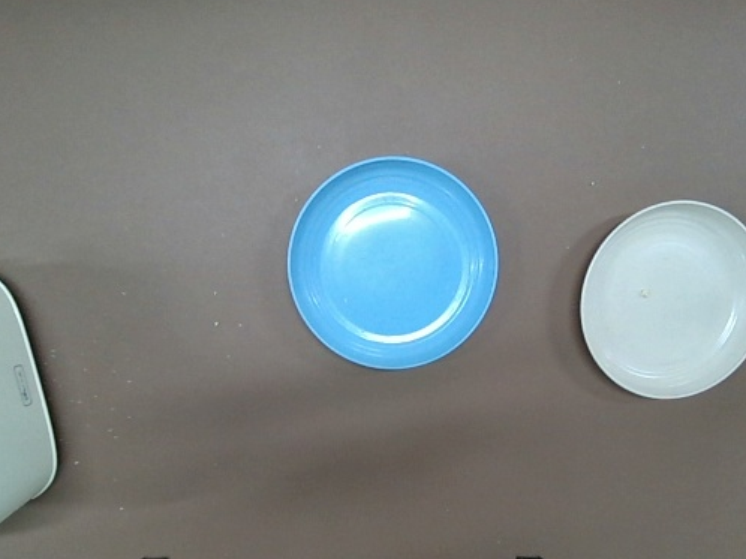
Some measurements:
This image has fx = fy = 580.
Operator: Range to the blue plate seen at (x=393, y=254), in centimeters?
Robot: 55.9 centimeters.
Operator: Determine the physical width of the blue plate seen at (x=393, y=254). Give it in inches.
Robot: 7.8 inches.
